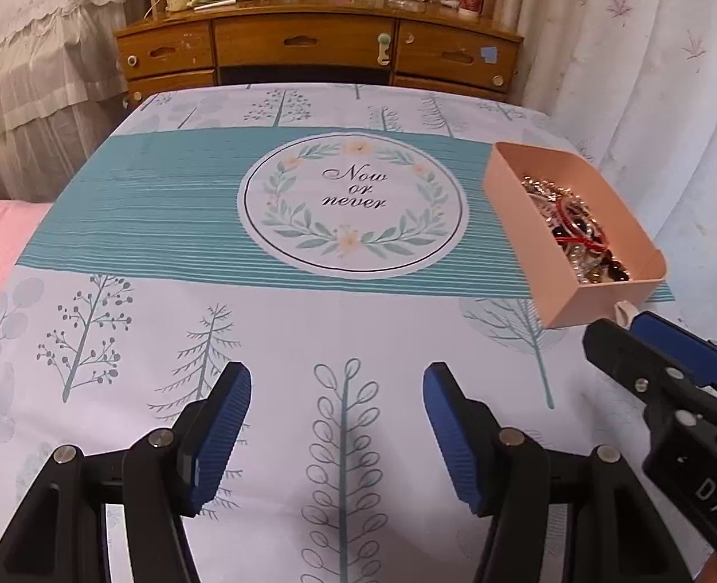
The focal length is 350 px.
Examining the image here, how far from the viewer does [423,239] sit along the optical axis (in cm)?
27.3

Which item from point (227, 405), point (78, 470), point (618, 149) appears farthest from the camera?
point (618, 149)

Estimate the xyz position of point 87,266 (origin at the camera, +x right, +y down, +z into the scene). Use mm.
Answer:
(-226, -18, 231)

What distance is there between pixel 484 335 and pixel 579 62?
2.143 feet

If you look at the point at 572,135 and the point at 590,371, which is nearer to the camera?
the point at 590,371

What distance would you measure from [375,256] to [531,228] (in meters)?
0.122

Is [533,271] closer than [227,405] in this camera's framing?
No

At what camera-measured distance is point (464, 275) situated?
254mm

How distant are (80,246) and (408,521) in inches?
13.01

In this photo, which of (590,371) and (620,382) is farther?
(590,371)

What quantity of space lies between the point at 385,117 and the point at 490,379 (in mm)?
338

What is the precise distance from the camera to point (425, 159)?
0.345 meters

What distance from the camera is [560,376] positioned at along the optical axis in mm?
207

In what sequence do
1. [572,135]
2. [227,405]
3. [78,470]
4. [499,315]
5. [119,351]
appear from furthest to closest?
[572,135] > [499,315] > [119,351] > [227,405] > [78,470]

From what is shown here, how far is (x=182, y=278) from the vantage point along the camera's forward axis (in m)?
0.232

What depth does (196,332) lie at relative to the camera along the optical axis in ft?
0.682

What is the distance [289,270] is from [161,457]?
0.187 m

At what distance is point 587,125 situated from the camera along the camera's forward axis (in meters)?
0.563

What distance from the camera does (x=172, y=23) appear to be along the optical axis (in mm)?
665

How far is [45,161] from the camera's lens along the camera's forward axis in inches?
34.13

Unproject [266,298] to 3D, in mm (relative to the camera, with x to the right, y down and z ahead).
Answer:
(-61, 5, 229)

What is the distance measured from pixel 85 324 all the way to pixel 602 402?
0.374 metres

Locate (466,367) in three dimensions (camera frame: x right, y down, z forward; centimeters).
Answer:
(6.7, 4.7, 20.9)
